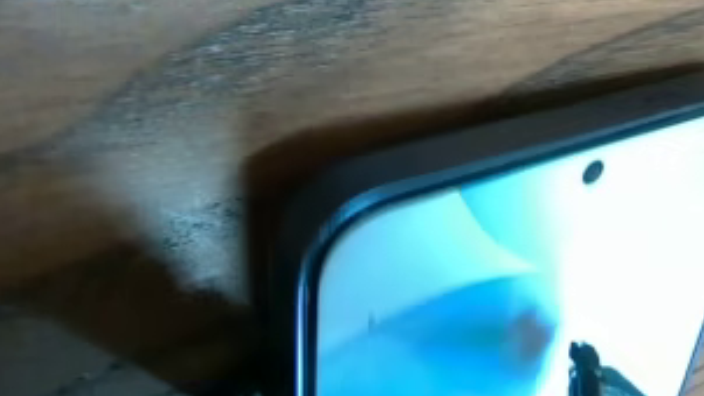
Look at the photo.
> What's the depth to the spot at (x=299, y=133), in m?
0.084 m
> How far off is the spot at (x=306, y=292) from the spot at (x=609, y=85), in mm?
50 mm
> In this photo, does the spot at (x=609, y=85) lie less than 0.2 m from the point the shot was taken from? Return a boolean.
True
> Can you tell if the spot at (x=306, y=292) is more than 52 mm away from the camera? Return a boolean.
True
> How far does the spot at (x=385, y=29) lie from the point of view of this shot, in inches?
3.2 in
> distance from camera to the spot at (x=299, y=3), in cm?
7.6 cm
